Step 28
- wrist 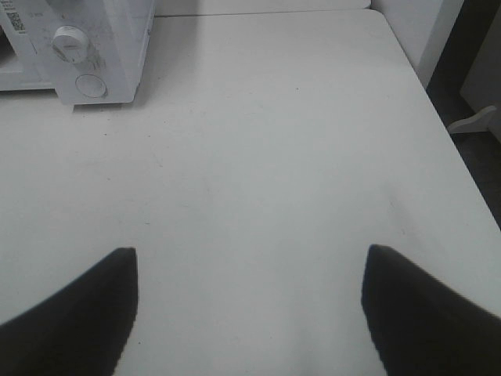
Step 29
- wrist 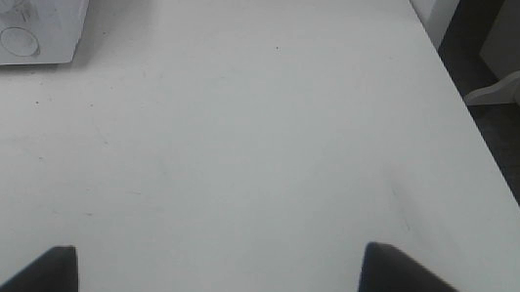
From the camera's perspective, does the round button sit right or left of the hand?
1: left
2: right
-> 1
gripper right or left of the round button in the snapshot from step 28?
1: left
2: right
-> 2
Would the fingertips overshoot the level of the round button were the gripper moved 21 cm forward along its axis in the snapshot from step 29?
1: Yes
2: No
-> 2
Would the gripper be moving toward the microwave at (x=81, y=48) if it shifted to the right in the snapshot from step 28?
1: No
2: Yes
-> 1
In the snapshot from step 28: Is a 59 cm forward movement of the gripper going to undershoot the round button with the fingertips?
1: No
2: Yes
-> 1
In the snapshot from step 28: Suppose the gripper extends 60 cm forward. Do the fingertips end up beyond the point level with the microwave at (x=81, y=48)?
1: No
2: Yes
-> 2
